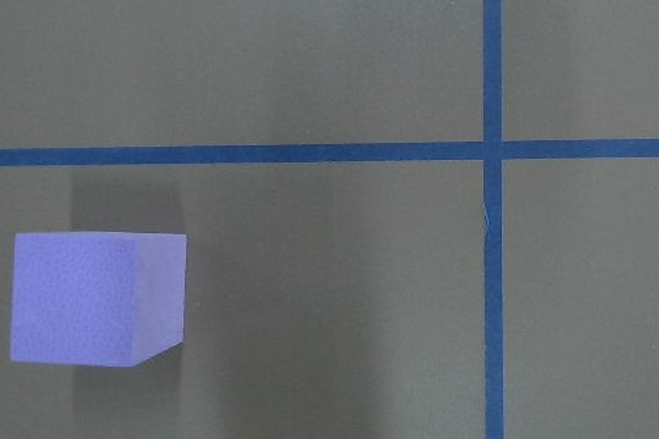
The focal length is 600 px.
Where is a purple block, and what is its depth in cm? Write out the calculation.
Pixel: (96, 296)
Endpoints: (96, 365), (100, 232)
Apparent size = √((100 - 96)² + (365 - 232)²) = 133 px
Real size ≈ 6.3 cm
Depth = focal length · real size / apparent size = 600 · 6.3 / 133 = 28.4 cm
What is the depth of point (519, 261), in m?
0.33
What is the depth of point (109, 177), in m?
0.35
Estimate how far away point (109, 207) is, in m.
0.35
